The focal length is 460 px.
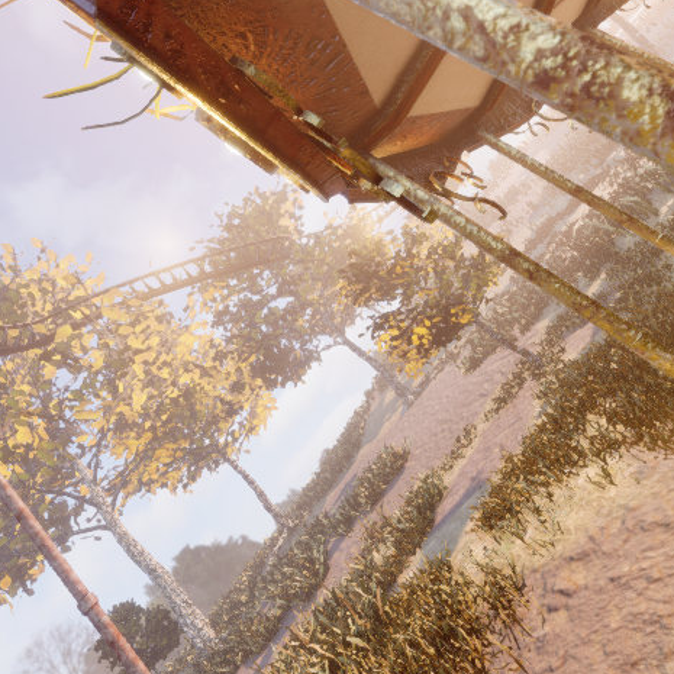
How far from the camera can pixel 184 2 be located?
1345 mm

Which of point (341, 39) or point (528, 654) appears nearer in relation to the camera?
point (341, 39)

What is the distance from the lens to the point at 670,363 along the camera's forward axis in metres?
2.28

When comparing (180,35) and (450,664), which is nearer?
(180,35)

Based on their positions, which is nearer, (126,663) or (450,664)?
(126,663)

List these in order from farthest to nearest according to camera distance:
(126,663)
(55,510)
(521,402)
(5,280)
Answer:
(55,510) > (5,280) > (521,402) > (126,663)

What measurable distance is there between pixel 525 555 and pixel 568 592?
1.24 meters

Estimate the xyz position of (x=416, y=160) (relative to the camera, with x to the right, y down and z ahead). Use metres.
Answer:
(0.62, -1.41, 3.63)

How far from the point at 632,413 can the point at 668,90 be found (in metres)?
8.44

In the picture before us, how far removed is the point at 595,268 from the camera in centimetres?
1769

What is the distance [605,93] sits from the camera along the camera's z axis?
635 mm

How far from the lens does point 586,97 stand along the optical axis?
0.65m

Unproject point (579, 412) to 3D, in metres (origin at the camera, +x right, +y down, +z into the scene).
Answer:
(4.41, 1.35, 8.90)

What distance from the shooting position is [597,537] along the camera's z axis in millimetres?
6339

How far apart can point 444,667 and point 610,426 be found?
4533mm

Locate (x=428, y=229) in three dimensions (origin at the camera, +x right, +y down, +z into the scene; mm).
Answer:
(3160, -3817, 16270)

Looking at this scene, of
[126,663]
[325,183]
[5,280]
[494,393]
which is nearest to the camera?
[325,183]

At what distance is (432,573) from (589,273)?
14.0 m

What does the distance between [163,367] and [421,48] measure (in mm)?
36590

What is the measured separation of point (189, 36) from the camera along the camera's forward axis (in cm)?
118

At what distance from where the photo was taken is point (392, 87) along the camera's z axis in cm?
243

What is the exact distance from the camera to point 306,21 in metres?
1.66

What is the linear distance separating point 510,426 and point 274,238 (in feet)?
65.1
